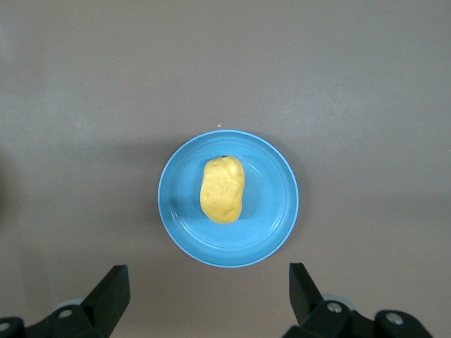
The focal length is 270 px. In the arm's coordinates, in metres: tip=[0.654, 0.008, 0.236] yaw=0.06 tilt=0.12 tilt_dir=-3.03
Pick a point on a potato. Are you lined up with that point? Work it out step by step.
Potato: pixel (222, 190)
Where the gripper would land: (234, 199)
Gap right in the picture ≈ -0.015 m
Gap up in the picture ≈ 0.011 m
Picture right, in the arm's axes = (cos(yaw), sin(yaw)) = (cos(0.06), sin(0.06)) = (0.998, 0.060)
Picture up, in the arm's axes = (-sin(yaw), cos(yaw)) = (-0.060, 0.998)
Move = gap right × picture right + gap up × picture up = -0.015 × (0.998, 0.060) + 0.011 × (-0.060, 0.998) = (-0.016, 0.010) m
Goal = tip + move = (0.654, 0.008) + (-0.016, 0.010) = (0.638, 0.018) m
Distance to move = √((-0.016)² + 0.010²) = 0.019 m
Lined up (within 0.02 m)? 0.019 < 0.02, so yes
